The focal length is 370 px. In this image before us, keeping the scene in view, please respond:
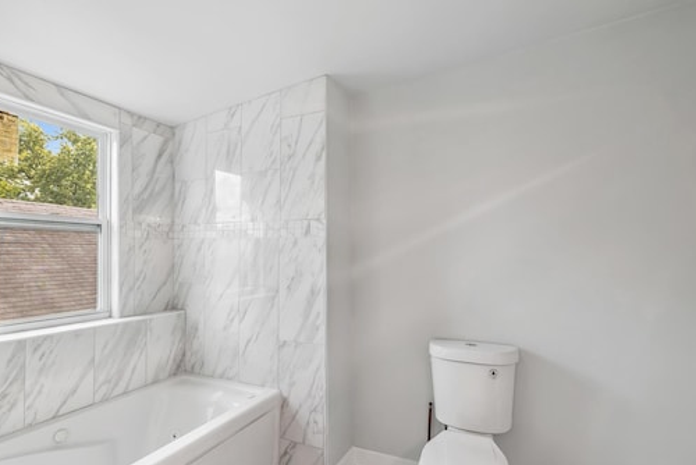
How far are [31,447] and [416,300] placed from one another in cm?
205

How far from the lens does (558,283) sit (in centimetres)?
183

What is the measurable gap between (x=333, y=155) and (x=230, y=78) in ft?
2.35

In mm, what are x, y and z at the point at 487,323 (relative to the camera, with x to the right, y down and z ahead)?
(743, 490, 1952)

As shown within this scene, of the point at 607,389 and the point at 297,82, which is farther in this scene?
the point at 297,82

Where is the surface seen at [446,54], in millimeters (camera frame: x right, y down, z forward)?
(516, -926, 2012)

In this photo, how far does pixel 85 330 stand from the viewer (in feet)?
6.71

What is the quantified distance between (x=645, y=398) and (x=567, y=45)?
5.59 feet

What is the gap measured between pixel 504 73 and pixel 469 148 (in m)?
0.41

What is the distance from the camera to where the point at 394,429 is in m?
2.14

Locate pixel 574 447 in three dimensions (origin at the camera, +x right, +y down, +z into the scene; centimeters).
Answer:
(109, 104, 174)

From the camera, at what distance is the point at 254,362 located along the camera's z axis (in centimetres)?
228

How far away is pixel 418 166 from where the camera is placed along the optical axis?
2.19 metres

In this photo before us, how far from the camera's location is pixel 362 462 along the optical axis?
7.21 feet

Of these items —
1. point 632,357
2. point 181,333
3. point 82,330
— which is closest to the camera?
point 632,357

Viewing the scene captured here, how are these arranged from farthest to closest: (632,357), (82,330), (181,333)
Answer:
(181,333) → (82,330) → (632,357)

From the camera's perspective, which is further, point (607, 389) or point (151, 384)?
point (151, 384)

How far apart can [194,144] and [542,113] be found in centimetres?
221

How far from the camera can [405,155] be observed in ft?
7.30

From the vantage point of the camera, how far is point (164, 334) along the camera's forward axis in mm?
2477

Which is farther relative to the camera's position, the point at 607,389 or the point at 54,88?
the point at 54,88

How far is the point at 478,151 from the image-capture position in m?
2.04

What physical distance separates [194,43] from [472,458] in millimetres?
2255
